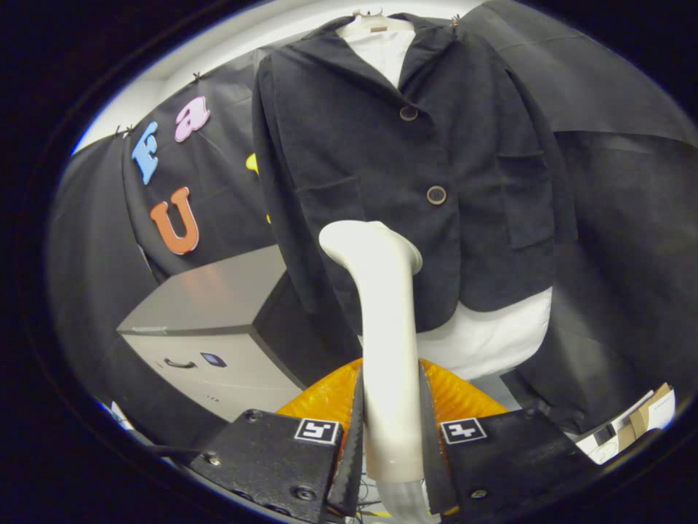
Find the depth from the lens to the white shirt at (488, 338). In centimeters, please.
31.6 centimeters or so.
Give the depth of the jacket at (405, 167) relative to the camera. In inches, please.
It's roughly 9.9 inches from the lens.
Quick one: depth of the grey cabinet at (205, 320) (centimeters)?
Somewhere near 28.2 centimeters.
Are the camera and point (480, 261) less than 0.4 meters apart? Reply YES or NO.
YES.
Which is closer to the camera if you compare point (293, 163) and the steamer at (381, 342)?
The closer one is the steamer at (381, 342).
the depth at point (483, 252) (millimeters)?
The depth is 272 millimeters.
